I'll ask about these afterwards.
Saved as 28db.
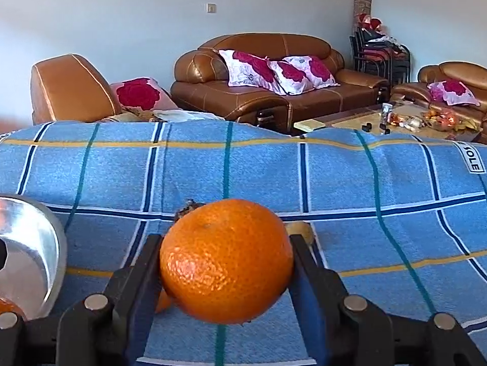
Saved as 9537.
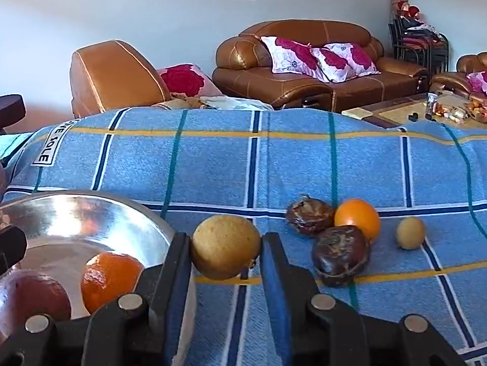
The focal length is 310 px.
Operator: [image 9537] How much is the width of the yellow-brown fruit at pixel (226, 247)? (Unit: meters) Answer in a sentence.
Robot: A grasp on the yellow-brown fruit at pixel (226, 247) requires a jaw opening of about 0.026 m.
